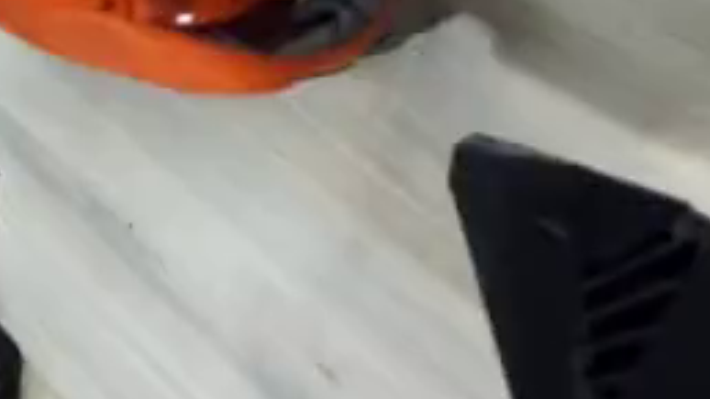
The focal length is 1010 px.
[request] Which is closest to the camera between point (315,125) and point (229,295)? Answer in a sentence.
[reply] Of the two, point (315,125) and point (229,295), the one nearest the camera is point (315,125).
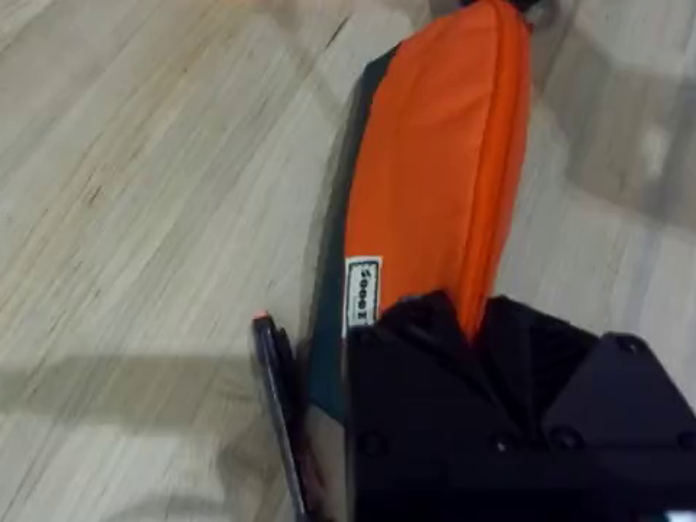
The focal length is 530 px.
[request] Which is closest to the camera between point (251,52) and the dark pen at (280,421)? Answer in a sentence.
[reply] Of the two, point (251,52) and the dark pen at (280,421), the one nearest the camera is the dark pen at (280,421).
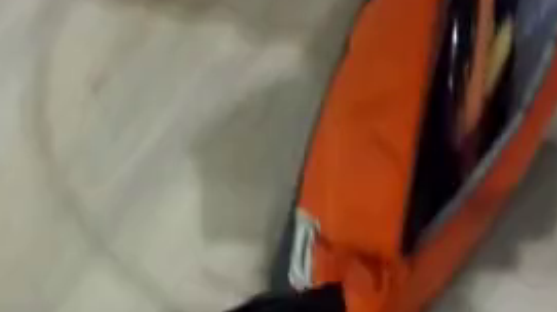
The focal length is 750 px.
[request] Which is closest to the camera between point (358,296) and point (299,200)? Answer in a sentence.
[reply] Of the two, point (358,296) and point (299,200), the one nearest the camera is point (358,296).
